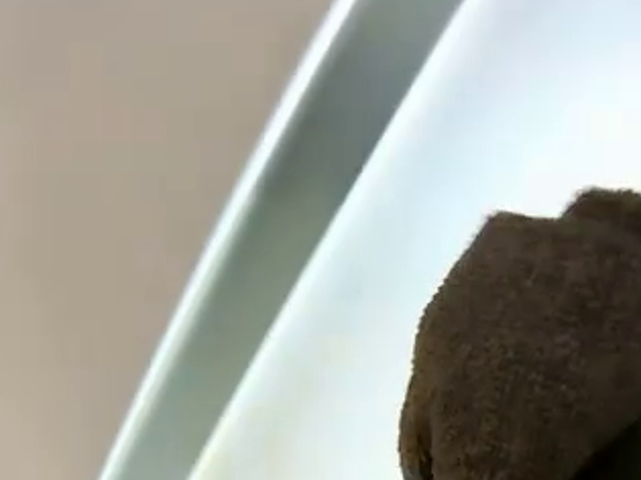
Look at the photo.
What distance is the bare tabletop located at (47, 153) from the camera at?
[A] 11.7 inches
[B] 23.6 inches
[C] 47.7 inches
[A] 11.7 inches

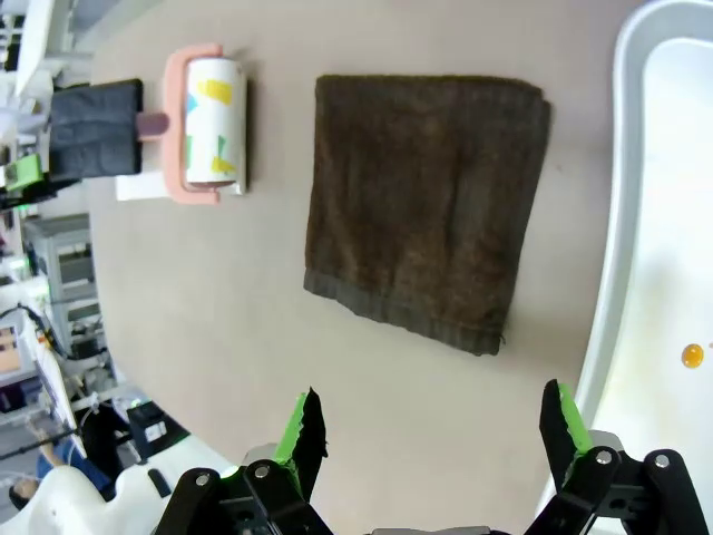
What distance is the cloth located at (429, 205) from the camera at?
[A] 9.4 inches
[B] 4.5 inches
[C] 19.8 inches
[A] 9.4 inches

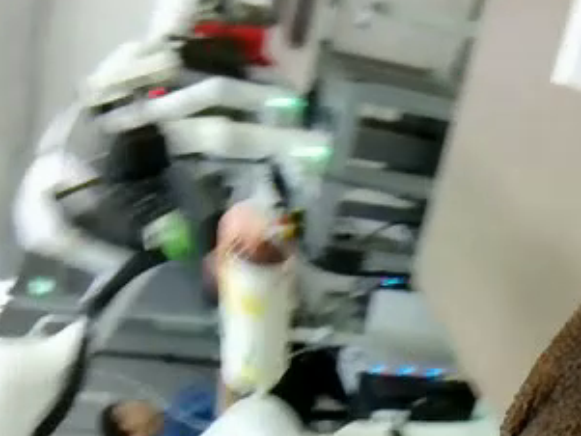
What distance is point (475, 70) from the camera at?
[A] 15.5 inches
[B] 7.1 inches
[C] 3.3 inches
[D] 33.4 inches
[D] 33.4 inches

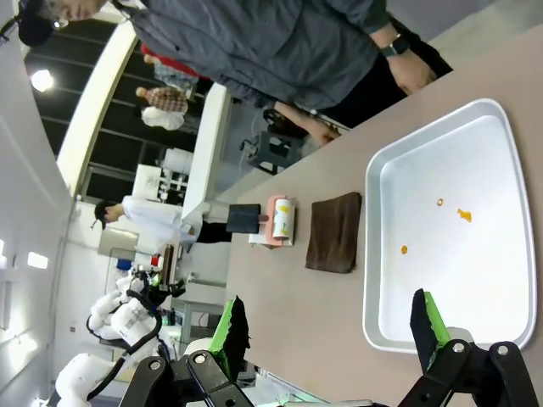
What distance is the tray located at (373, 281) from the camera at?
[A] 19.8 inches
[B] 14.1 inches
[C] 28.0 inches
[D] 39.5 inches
[A] 19.8 inches

